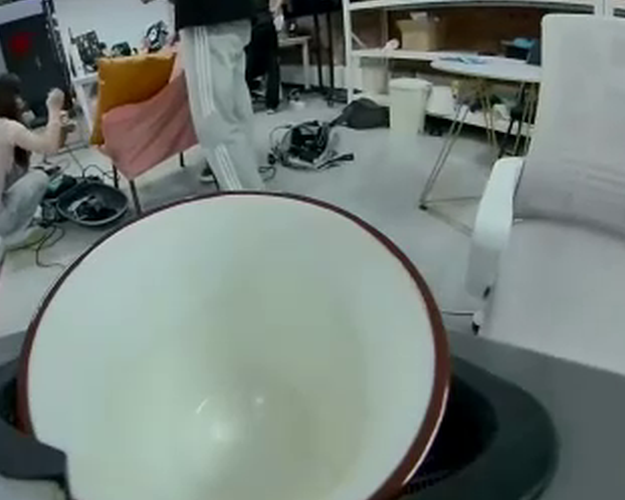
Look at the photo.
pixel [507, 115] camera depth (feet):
6.2
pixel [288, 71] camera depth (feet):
12.4
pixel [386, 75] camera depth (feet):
8.3
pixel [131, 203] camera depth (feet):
4.9
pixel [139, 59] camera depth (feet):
3.1
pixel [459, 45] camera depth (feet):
7.0
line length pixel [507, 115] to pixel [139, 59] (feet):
7.5
